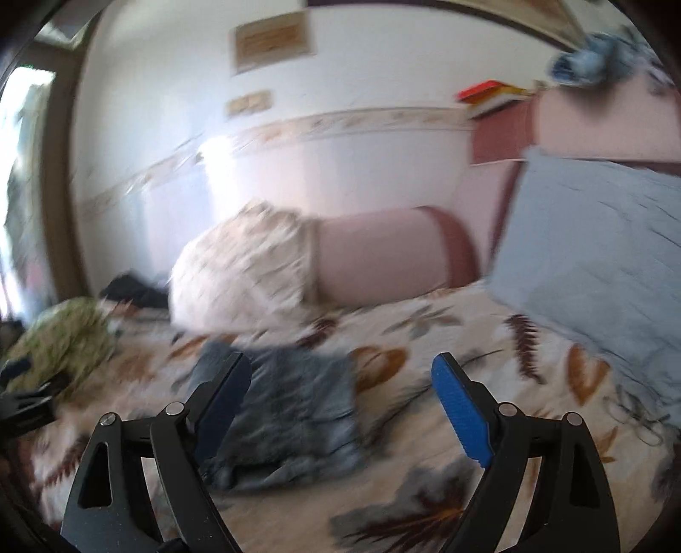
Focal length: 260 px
From the viewpoint of this photo, the spot at pixel (231, 198) is 869 mm away.
The distance of the spot at pixel (283, 440) from the spot at pixel (430, 153) is about 948 mm.
Between the spot at pixel (239, 491) and the spot at pixel (231, 233), the greater distance from the camera belongs to the spot at pixel (231, 233).
Looking through the camera, the spot at pixel (430, 153) is about 820 mm away.
Between the spot at pixel (306, 88) and the spot at pixel (283, 440), the object deeper in the scene is the spot at pixel (306, 88).
Taking depth into account, the spot at pixel (231, 198) and the spot at pixel (306, 88) are 498 mm apart.
Measured from the camera, the spot at pixel (508, 301) is 484 mm away.
A string stretched from the spot at pixel (231, 233) to the spot at pixel (508, 301) would measure 699 mm.
